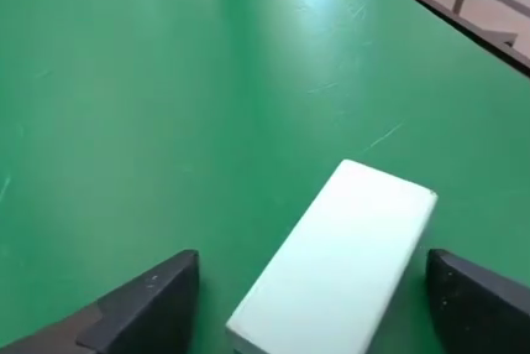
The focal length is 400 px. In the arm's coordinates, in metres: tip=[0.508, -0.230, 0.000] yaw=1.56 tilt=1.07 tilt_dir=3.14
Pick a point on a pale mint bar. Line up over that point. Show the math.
Pale mint bar: pixel (331, 276)
Going straight down, the gripper lands at: (312, 275)
Gap right in the image ≈ 0.003 m
Gap up in the image ≈ -0.010 m
Image right, in the arm's axes = (cos(yaw), sin(yaw)) = (cos(1.56), sin(1.56)) = (0.011, 1.000)
Image up, in the arm's axes = (-sin(yaw), cos(yaw)) = (-1.000, 0.011)
Move = gap right · image right + gap up · image up = 0.003 · (0.011, 1.000) + (-0.010) · (-1.000, 0.011) = (0.010, 0.003) m
Target = tip + move = (0.508, -0.230) + (0.010, 0.003) = (0.518, -0.227) m
Length of the move = √(0.010² + 0.003²) = 0.010 m
Already lined up (within 0.02 m)? 0.010 < 0.02, so yes
